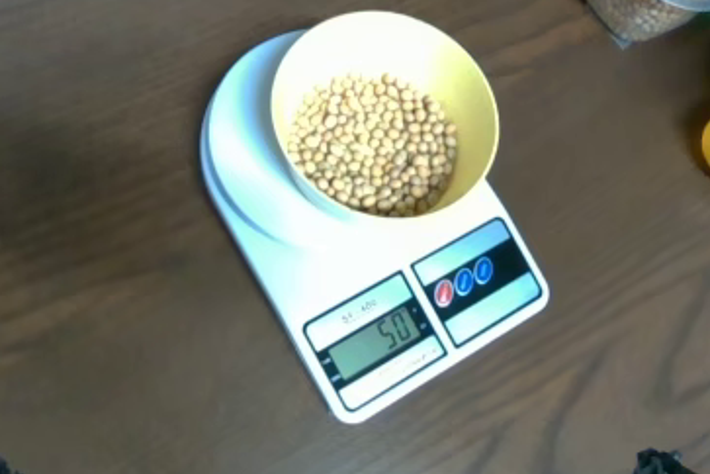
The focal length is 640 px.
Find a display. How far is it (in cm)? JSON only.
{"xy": [390, 333], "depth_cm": 36.1}
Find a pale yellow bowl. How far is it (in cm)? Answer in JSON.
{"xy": [372, 44], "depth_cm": 35.6}
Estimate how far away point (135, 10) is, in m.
0.414
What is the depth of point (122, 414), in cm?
34.5
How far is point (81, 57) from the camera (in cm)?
39.9
